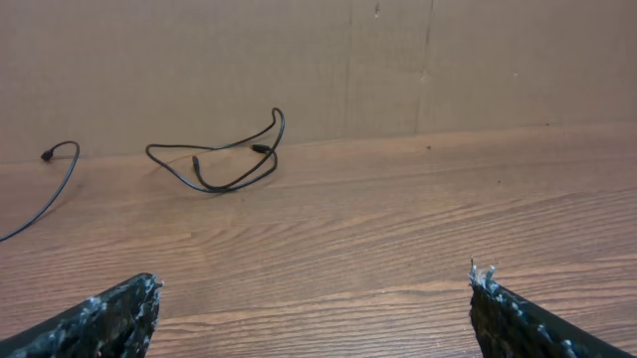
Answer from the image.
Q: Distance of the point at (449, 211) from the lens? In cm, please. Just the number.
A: 42.2
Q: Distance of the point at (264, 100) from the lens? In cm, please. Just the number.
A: 58.0
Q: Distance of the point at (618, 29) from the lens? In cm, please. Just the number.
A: 62.4
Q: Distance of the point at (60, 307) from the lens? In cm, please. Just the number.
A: 29.6
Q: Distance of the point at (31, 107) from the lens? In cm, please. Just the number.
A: 52.6
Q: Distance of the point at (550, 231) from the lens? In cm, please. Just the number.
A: 38.5
